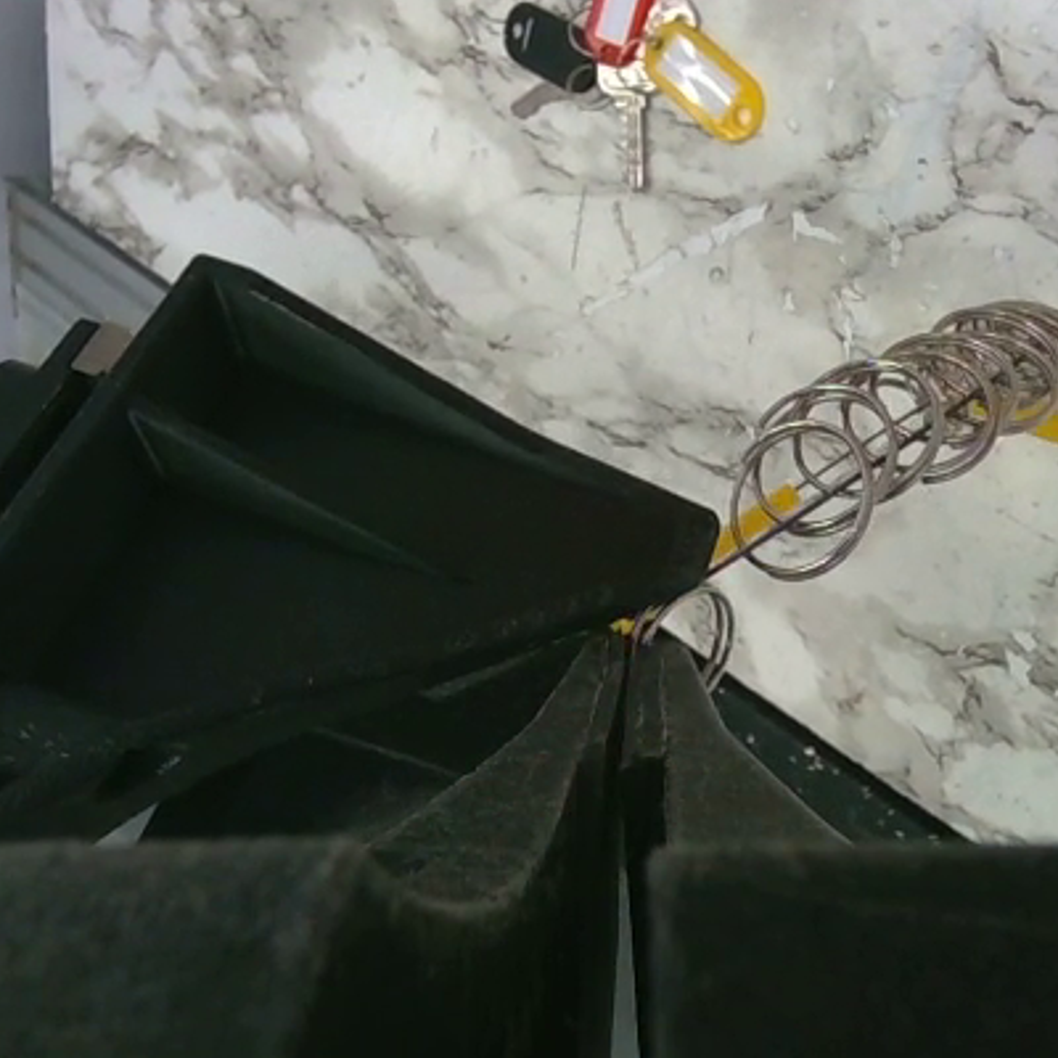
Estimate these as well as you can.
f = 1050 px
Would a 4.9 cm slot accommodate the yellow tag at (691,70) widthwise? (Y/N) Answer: Y
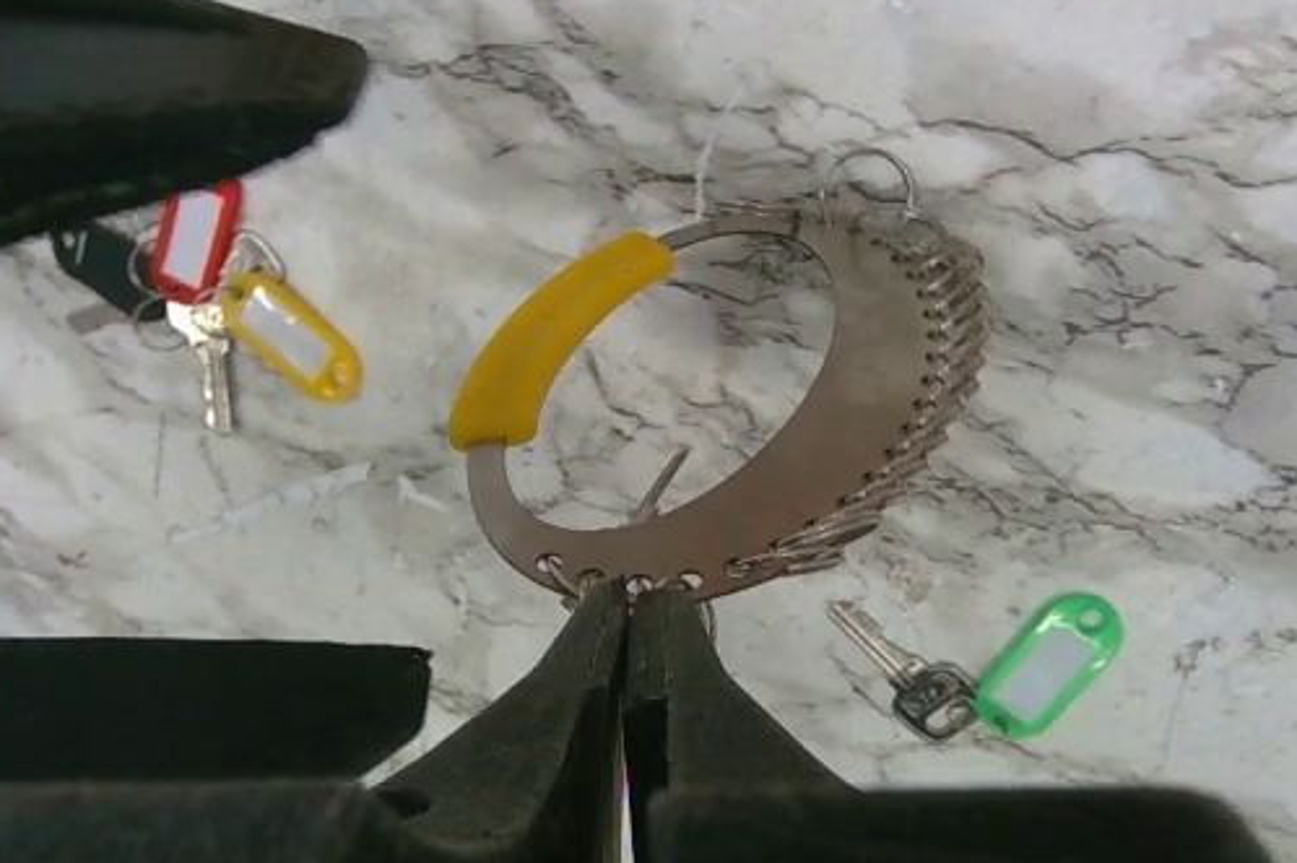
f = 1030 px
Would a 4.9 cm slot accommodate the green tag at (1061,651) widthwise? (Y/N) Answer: Y
